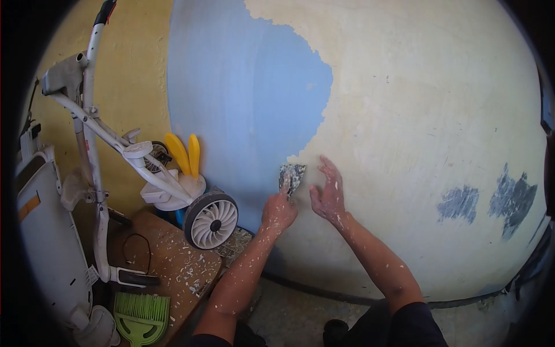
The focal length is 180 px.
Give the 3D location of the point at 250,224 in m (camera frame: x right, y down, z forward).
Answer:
(-0.152, 0.205, 0.708)

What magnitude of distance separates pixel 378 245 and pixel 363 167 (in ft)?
0.663

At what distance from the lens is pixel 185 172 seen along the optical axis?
26.26 inches

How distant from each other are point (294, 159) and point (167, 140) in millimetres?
537

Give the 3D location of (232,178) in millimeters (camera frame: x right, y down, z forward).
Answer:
(-200, 14, 622)

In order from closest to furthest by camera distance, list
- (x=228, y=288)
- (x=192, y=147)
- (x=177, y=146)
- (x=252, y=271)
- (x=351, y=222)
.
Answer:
(x=228, y=288)
(x=252, y=271)
(x=351, y=222)
(x=192, y=147)
(x=177, y=146)

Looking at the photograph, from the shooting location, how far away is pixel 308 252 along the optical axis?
65.0cm

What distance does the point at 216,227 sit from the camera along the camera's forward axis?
0.320 m

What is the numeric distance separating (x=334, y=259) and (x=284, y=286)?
16.42 inches

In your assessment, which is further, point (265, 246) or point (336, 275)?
point (336, 275)

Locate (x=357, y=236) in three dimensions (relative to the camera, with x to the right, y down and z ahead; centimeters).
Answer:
(15.8, 14.0, 36.6)

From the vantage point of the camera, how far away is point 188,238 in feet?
0.896

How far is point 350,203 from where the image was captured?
1.607ft

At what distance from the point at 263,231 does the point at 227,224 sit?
0.085 metres

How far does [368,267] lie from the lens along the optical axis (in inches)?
12.94

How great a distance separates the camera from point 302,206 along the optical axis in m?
0.565

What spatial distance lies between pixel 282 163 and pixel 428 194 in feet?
1.444

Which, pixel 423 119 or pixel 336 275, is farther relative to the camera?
pixel 336 275

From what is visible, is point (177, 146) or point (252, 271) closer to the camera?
point (252, 271)

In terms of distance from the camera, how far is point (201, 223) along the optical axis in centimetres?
30.0

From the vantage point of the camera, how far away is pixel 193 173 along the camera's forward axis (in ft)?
2.099

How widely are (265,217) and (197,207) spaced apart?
7.10 inches

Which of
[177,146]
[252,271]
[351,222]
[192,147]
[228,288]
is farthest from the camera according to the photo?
[177,146]
